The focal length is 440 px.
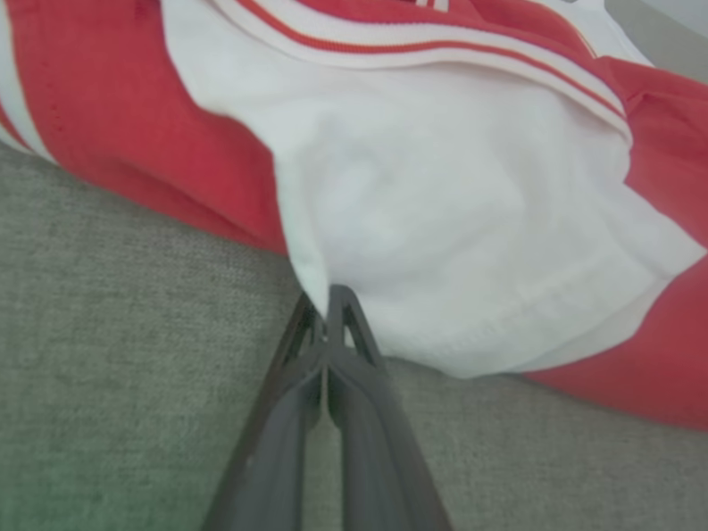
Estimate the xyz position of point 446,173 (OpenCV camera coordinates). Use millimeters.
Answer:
(24, -23, 115)

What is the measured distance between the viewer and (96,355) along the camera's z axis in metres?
0.09

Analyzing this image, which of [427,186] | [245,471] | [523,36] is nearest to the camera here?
[245,471]

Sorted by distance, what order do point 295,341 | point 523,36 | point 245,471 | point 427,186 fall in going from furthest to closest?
point 523,36 → point 427,186 → point 295,341 → point 245,471

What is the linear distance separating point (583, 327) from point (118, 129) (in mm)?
127

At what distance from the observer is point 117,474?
8.2cm

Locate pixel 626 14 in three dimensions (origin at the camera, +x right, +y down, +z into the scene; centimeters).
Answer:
(19.3, -17.8, 32.3)

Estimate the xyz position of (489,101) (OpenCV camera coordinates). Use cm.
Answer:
(3.9, -4.8, 13.2)

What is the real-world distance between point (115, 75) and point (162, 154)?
0.75 inches

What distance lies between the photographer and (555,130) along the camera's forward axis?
0.445 ft

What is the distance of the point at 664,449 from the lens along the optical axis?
152 millimetres

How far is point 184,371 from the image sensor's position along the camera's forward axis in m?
0.09

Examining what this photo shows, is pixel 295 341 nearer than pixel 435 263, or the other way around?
pixel 295 341

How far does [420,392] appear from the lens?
0.386 feet

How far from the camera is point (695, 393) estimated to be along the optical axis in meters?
0.14

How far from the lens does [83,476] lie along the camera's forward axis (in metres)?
0.08

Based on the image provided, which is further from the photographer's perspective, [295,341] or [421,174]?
[421,174]

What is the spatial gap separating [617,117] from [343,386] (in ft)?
0.45

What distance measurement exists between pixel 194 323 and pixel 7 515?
0.05 m

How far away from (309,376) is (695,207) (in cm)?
15.7

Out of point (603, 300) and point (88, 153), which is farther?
point (603, 300)

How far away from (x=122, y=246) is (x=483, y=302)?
9.1cm

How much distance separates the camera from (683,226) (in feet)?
0.50
